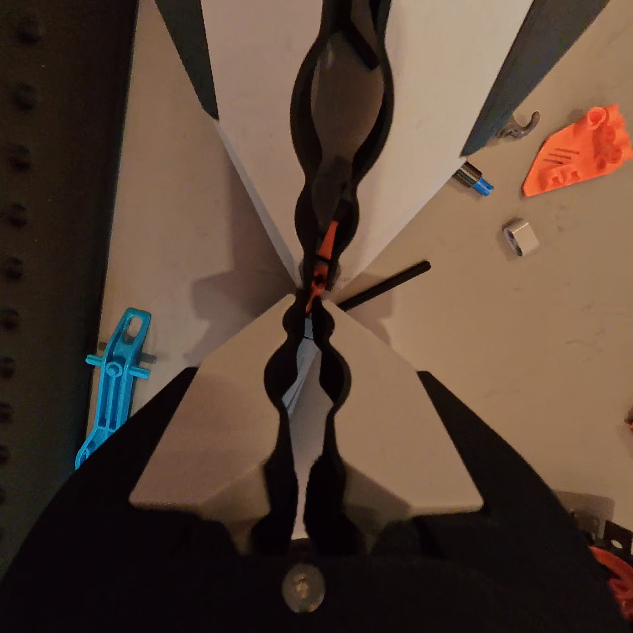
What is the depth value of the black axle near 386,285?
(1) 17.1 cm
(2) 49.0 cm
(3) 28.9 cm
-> (1) 17.1 cm
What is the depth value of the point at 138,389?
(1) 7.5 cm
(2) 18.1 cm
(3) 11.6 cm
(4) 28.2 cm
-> (2) 18.1 cm
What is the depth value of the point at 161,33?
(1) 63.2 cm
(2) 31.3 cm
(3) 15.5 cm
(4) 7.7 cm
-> (3) 15.5 cm
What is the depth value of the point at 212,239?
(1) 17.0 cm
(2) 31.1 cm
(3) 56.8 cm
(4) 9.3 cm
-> (1) 17.0 cm
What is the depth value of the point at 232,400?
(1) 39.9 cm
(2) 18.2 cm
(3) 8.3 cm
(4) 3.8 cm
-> (3) 8.3 cm
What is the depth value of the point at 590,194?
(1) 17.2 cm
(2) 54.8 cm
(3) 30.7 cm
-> (1) 17.2 cm
